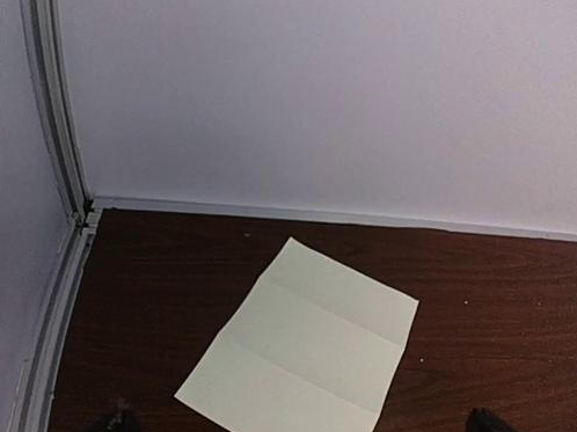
Q1. From this vantage point, how far off is point (231, 129)? (Unit: centimeters)
A1. 47

Q2. As seen in the photo, which lies farther from the camera: point (524, 243) or point (560, 77)?
A2. point (524, 243)

Q3. camera to point (289, 376) distance pls
(Unit: centimeters)
A3. 37

Q4. How far off is point (204, 253) from whoever took this picture? (Unit: centimeters)
A4. 47

Q5. Camera-to-point (42, 383) range? (Unit: centimeters)
A5. 32

